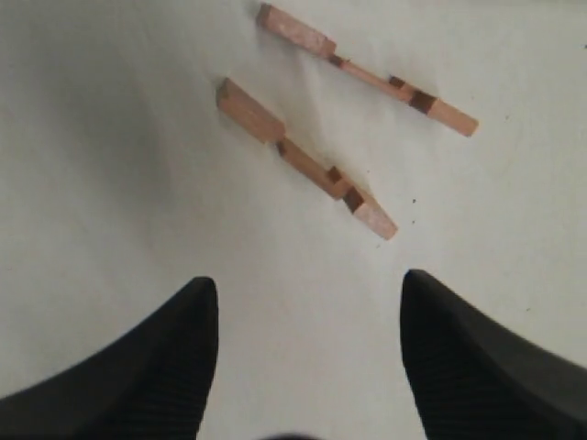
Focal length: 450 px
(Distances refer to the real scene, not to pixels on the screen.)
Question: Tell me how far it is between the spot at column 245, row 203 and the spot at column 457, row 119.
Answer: Approximately 8.0 cm

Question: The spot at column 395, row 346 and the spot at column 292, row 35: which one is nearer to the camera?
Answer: The spot at column 292, row 35

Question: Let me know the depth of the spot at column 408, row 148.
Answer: Approximately 17.4 cm

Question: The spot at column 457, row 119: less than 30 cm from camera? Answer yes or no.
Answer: Yes

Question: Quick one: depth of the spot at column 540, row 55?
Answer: Approximately 16.7 cm

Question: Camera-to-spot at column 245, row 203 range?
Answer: Approximately 17.2 cm

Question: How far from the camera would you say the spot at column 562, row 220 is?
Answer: Approximately 20.0 cm

